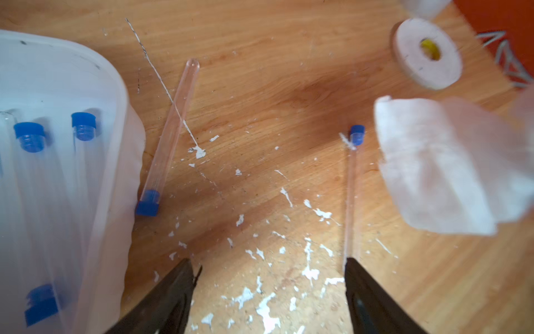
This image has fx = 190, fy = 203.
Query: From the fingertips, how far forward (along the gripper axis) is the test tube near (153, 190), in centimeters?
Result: 8.0 cm
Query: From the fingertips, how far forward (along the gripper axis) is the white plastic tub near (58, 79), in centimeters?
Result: 10.3 cm
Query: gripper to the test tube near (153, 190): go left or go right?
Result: left
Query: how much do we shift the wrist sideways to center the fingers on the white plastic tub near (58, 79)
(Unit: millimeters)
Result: left: 174 mm
